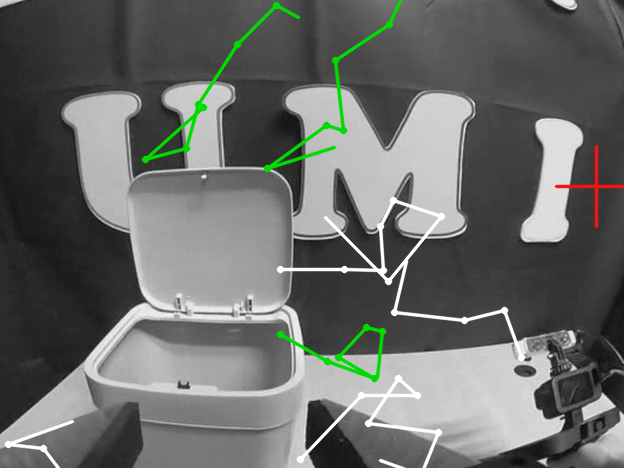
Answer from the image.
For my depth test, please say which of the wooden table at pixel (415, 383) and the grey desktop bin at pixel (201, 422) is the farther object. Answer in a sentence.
Between the wooden table at pixel (415, 383) and the grey desktop bin at pixel (201, 422), the one lying at greater depth is the wooden table.

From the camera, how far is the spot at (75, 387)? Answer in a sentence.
From the viewpoint of this photo, the spot at (75, 387) is 60.2 cm away.

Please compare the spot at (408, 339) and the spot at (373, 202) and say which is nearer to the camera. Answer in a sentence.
From the camera's viewpoint, the closer of the spot at (408, 339) and the spot at (373, 202) is the spot at (373, 202).

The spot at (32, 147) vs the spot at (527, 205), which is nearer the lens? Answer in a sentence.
In the depth comparison of the spot at (32, 147) and the spot at (527, 205), the closer one is the spot at (32, 147).

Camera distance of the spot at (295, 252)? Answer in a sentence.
The estimated depth of the spot at (295, 252) from the camera is 72.4 cm.

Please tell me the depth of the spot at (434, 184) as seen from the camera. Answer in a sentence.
The spot at (434, 184) lies at roughly 68.4 cm from the camera.

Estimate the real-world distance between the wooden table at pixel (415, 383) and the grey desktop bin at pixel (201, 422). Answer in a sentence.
As the crow flies, the wooden table at pixel (415, 383) to the grey desktop bin at pixel (201, 422) is 57.6 cm.

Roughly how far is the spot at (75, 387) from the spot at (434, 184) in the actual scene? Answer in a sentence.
The distance separating the spot at (75, 387) and the spot at (434, 184) is roughly 85.3 cm.

